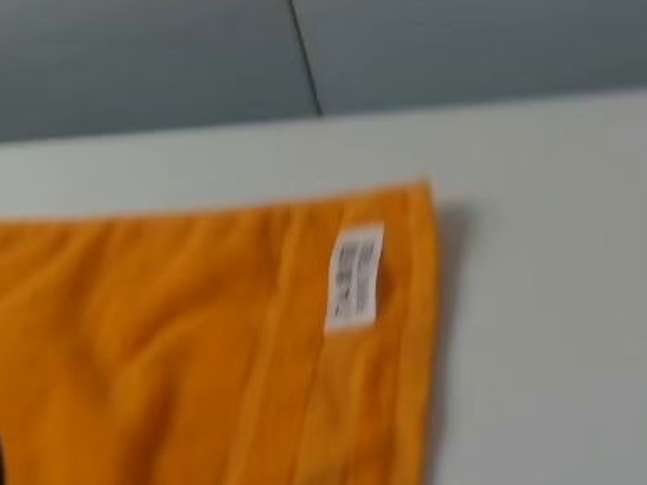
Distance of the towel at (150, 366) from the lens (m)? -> About 0.535m
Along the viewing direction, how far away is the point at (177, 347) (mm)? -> About 544mm
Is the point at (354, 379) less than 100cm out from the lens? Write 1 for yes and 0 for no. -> 1
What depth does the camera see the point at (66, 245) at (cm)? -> About 62.2cm
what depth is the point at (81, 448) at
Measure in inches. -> About 19.8in
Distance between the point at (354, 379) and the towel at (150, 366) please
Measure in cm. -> About 10.7cm
